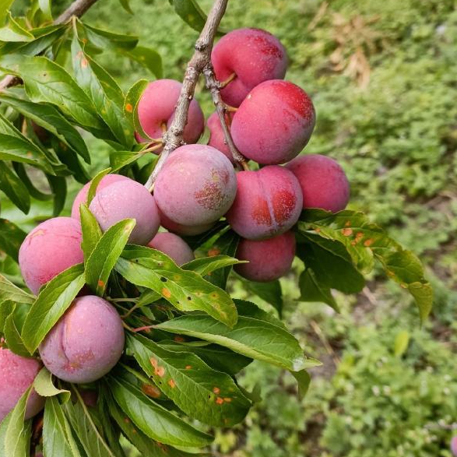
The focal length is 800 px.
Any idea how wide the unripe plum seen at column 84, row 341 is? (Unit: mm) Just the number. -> 46
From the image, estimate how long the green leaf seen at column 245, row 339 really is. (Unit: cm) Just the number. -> 8.7
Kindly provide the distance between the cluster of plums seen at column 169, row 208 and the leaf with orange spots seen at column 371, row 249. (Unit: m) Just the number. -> 0.127
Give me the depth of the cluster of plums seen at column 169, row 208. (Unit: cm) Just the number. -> 43.9
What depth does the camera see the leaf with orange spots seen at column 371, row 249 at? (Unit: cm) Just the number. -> 47.3
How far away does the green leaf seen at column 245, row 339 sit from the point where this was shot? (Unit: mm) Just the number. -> 411
